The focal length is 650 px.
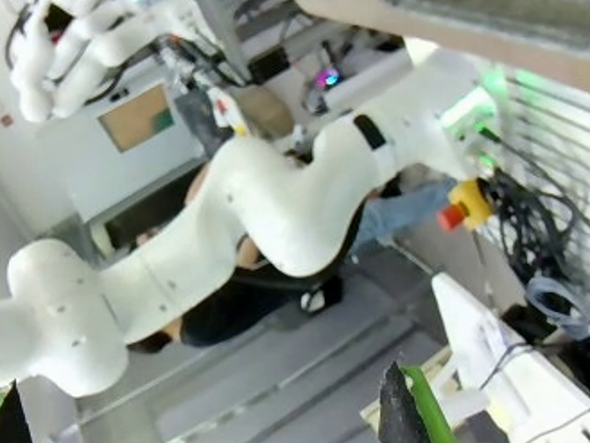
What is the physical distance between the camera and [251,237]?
857mm

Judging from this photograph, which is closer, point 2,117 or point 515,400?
point 515,400

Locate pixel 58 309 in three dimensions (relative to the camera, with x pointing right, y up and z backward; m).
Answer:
(-0.292, -0.111, -0.777)

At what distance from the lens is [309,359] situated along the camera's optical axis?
420.6 centimetres

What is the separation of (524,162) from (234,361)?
12.129 ft

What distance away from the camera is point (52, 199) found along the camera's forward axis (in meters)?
6.06

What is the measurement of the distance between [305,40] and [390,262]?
2.60 metres

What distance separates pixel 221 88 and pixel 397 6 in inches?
76.67

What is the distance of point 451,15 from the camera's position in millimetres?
485

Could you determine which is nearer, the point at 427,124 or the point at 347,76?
the point at 427,124

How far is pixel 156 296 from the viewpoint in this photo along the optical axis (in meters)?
0.86

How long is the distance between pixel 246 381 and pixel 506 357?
3278 mm

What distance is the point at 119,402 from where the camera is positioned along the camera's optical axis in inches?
166.53

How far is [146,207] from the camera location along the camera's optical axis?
609.7cm

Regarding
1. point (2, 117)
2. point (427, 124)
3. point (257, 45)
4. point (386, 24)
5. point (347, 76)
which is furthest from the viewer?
point (2, 117)

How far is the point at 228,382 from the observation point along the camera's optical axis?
4200 mm

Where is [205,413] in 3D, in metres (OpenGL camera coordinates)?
(-0.547, -1.221, -4.034)

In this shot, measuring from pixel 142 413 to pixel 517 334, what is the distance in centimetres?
355.4

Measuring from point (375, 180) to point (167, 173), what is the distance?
5.46m

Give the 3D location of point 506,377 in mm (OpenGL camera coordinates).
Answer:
(381, -272, -1108)

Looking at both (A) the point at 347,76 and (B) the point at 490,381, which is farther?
(A) the point at 347,76

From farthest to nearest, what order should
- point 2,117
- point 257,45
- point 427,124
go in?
point 2,117, point 257,45, point 427,124

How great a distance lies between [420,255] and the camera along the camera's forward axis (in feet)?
13.79
